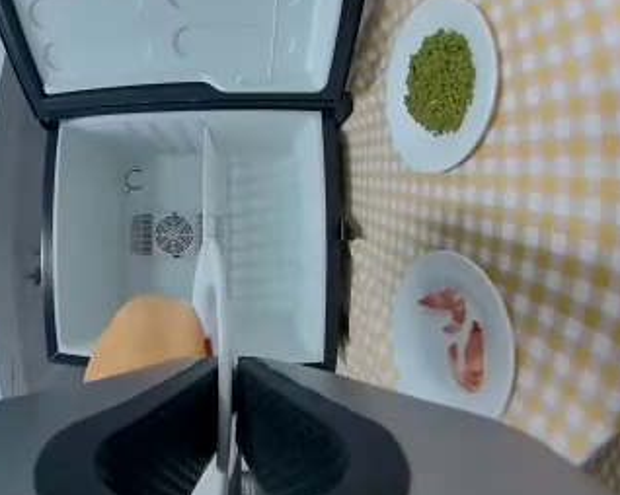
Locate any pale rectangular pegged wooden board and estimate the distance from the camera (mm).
I don't see any pale rectangular pegged wooden board in this image.
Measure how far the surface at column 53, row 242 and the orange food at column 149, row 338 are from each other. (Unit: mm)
Roughly 384 millimetres.
